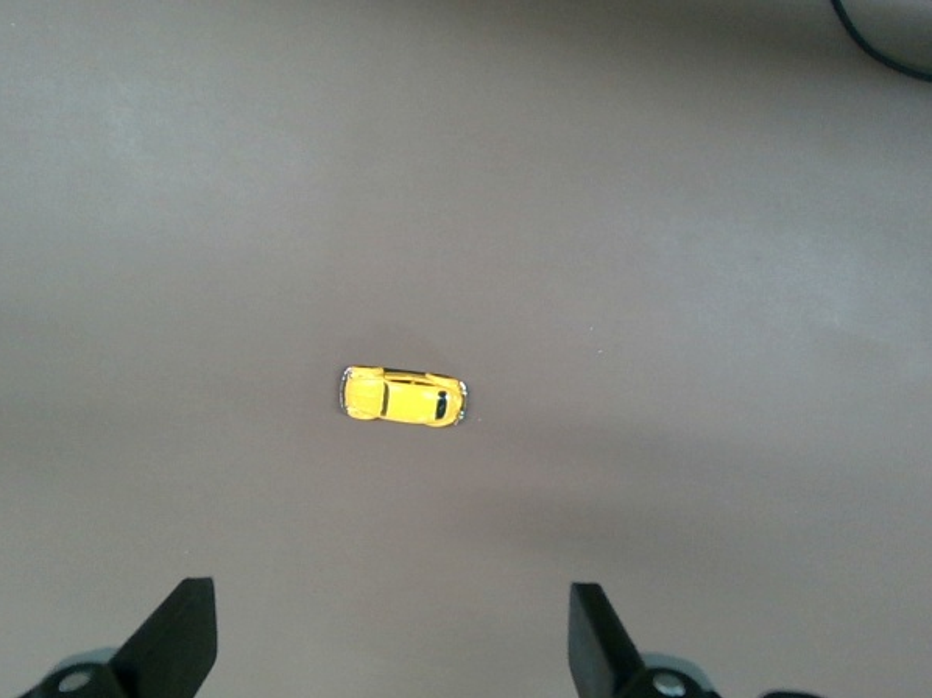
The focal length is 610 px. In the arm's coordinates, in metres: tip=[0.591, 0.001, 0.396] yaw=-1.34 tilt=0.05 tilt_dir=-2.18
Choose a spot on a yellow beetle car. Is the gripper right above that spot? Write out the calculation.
Yellow beetle car: at (399, 396)
Spot straight below the gripper: (406, 379)
Gap right in the image ≈ -0.006 m
Gap up in the image ≈ -0.014 m
Image right, in the arm's axes = (cos(yaw), sin(yaw)) = (cos(-1.34), sin(-1.34)) = (0.229, -0.973)
Image up, in the arm's axes = (-sin(yaw), cos(yaw)) = (0.973, 0.229)
Move = gap right * image right + gap up * image up = -0.006 * (0.229, -0.973) + (-0.014) * (0.973, 0.229) = (-0.015, 0.003) m
Goal = tip + move = (0.591, 0.001) + (-0.015, 0.003) = (0.576, 0.004) m
Distance to move = sqrt((-0.015)^2 + 0.003^2) = 0.015 m
Lined up (within 0.02 m)? 0.015 < 0.02, so yes
